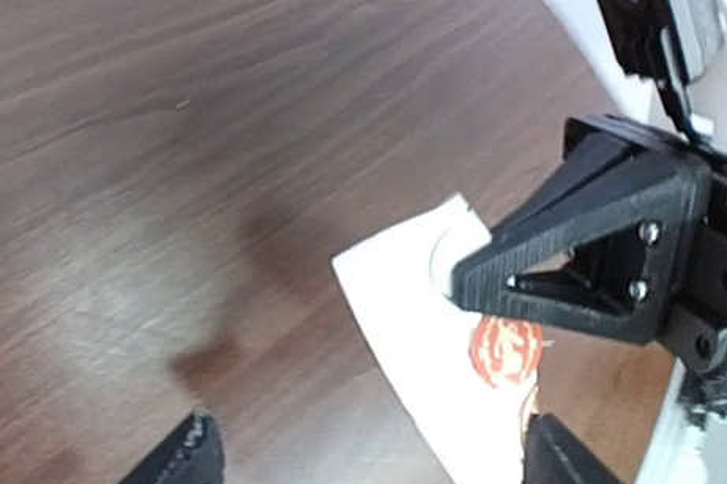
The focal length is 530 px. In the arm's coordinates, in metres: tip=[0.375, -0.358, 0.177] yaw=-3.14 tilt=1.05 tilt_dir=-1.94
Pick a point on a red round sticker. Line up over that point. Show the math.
Red round sticker: pixel (505, 349)
Spot straight below the gripper: (178, 430)
Gap right in the image ≈ 0.069 m
Gap up in the image ≈ 0.029 m
Image right, in the arm's axes = (cos(yaw), sin(yaw)) = (cos(-3.14), sin(-3.14)) = (-1.000, -0.002)
Image up, in the arm's axes = (-sin(yaw), cos(yaw)) = (0.002, -1.000)
Move = gap right · image right + gap up · image up = 0.069 · (-1.000, -0.002) + 0.029 · (0.002, -1.000) = (-0.069, -0.029) m
Goal = tip + move = (0.375, -0.358) + (-0.069, -0.029) = (0.306, -0.387) m
Distance to move = √((-0.069)² + (-0.029)²) = 0.075 m
Lined up before the move (within 0.02 m)? 0.075 ≥ 0.02, so no
